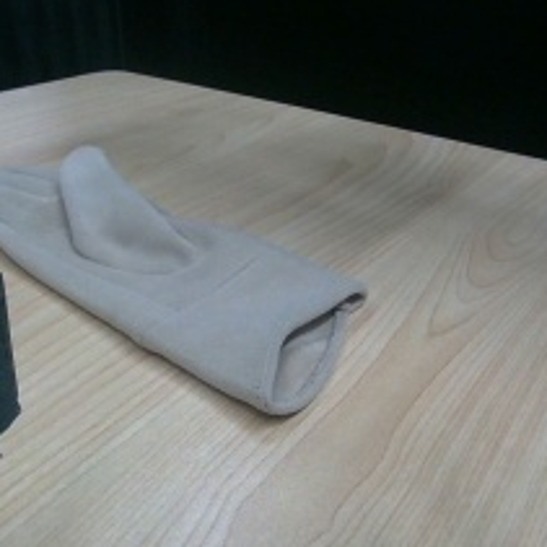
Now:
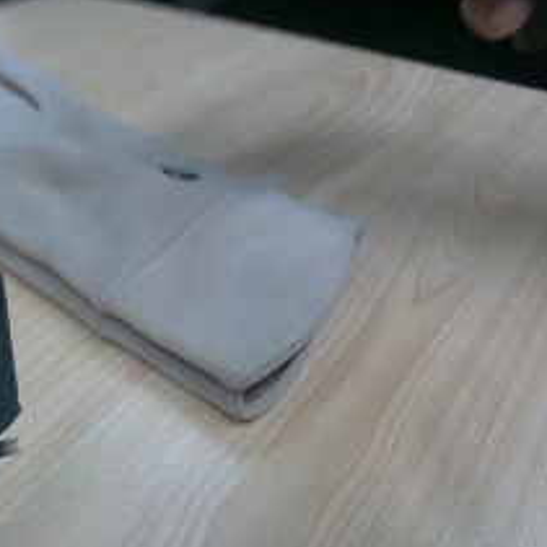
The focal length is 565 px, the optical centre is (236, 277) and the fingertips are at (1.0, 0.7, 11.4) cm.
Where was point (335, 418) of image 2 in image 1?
[353, 429]
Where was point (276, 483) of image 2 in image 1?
[297, 481]
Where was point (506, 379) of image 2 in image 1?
[516, 403]
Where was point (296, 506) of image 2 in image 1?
[316, 502]
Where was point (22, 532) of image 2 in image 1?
[61, 512]
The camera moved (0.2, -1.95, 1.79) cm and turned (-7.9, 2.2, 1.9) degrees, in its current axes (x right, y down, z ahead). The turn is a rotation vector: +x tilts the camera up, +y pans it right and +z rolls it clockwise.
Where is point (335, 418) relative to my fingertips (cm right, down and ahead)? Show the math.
Same point in image 1: (353, 429)
Lens distortion: small
With the camera's turn undone = (353, 429) rotated by (7.9, -2.2, -1.9) degrees = (331, 344)
Parallax in y = 344 - 418 = -74 px
Pixels from centre = 344 - 277 = 67 px
Depth = (focal length * move down - pixels from centre * move ahead) / parallax = (565 * (-1.95) - 67 * 1.79) / (-74) = (-1101.75 - 119.93) / (-74) = -1221.68 / (-74) = 16.5 cm
Right of the camera = (x - centre x) * depth / focal length = (335 - 236) * 16.5 / 565 = 2.9 cm
Down from the camera = (y - centre y) * depth / focal length = (418 - 277) * 16.5 / 565 = 4.1 cm
From the fingertips = (right, down, depth) - fingertips = (2.9, 4.1, 16.5) - (1.0, 0.7, 11.4) = (1.9, 3.4, 5.1) cm
If I closed now, would that point be between the fingertips? no
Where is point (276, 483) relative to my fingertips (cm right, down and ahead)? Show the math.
Same point in image 1: (297, 481)
Lens distortion: small
With the camera's turn undone = (297, 481) rotated by (7.9, -2.2, -1.9) degrees = (278, 394)
Parallax in y = 394 - 483 = -89 px
Pixels from centre = 394 - 277 = 117 px
Depth = (focal length * move down - pixels from centre * move ahead) / parallax = (565 * (-1.95) - 117 * 1.79) / (-89) = (-1101.75 - 209.43) / (-89) = -1311.18 / (-89) = 14.7 cm
Right of the camera = (x - centre x) * depth / focal length = (276 - 236) * 14.7 / 565 = 1.0 cm
Down from the camera = (y - centre y) * depth / focal length = (483 - 277) * 14.7 / 565 = 5.4 cm
From the fingertips = (right, down, depth) - fingertips = (1.0, 5.4, 14.7) - (1.0, 0.7, 11.4) = (0.0, 4.7, 3.3) cm
If I closed now, would that point be between the fingertips? no
